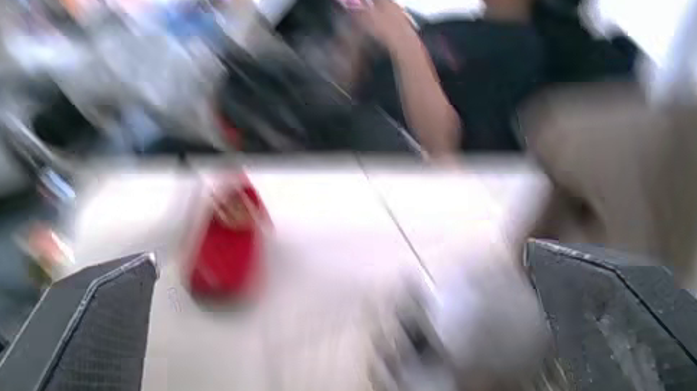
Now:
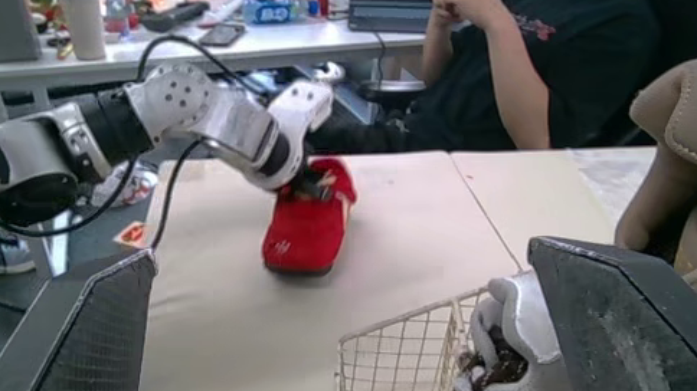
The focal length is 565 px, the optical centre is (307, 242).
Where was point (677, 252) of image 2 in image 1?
hidden
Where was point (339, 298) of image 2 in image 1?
[260, 311]
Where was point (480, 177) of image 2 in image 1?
[393, 199]
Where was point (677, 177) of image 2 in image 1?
[559, 206]
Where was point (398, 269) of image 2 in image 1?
[317, 284]
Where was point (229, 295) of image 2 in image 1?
hidden
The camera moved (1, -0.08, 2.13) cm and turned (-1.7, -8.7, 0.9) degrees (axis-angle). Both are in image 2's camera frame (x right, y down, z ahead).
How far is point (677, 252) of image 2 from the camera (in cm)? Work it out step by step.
Match in image 1: hidden, so can't triangulate
Depth by eye: about 23.1 cm
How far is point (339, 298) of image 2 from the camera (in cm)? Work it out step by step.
Match in image 1: (260, 311)
Lens distortion: small
Corrected for the turn = (260, 311) rotated by (1.7, 8.7, -0.9) degrees = (347, 294)
Shift in x = 347 - 339 = 8 px, too small to triangulate
Depth by eye: about 53.2 cm
